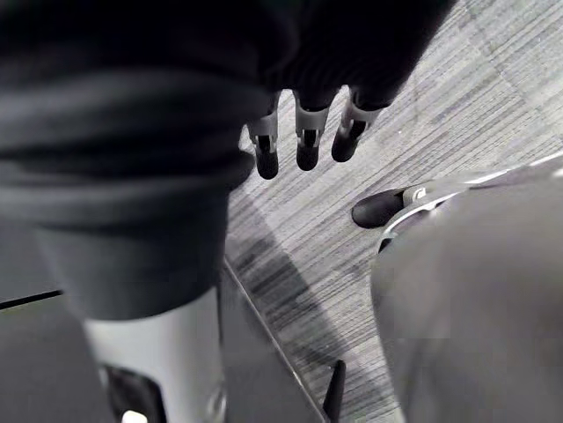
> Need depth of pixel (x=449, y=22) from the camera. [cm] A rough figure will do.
It's 51 centimetres away.
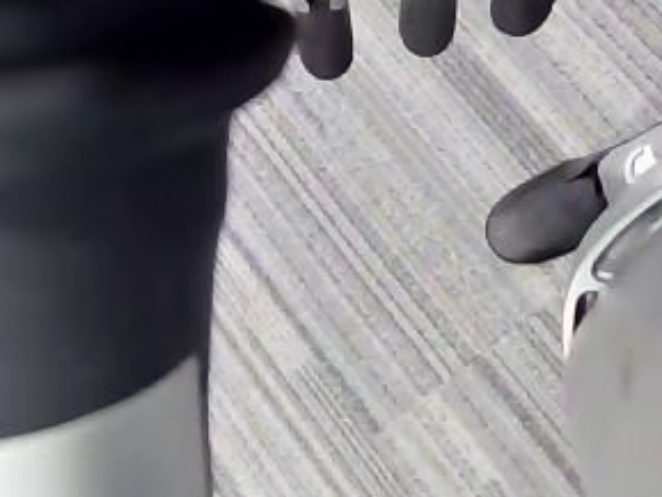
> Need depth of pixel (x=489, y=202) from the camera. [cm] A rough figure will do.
It's 61 centimetres away.
